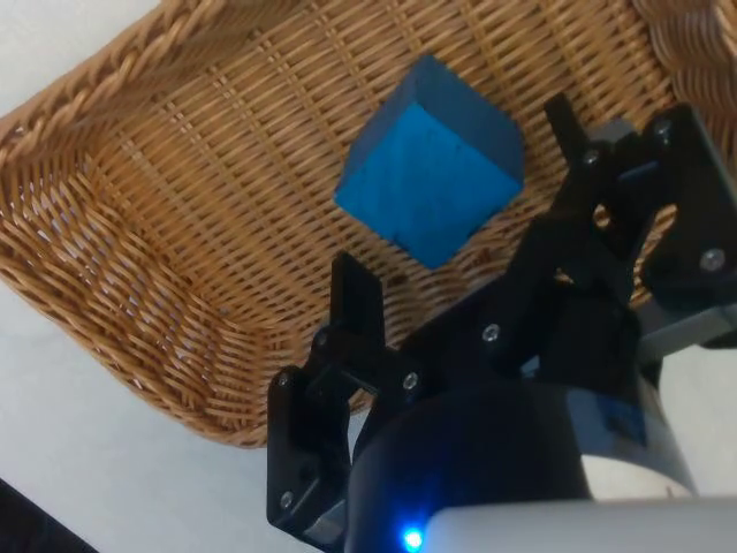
**distance camera the spot at pixel x=268, y=84
No need to be exact.**
Somewhere near 29 cm.

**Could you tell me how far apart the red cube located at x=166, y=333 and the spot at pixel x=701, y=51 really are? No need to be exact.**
No red cube in view, so I can't say.

**At what distance from the camera does the spot at pixel x=238, y=242 appear? No need to be exact.**
34 cm from the camera.

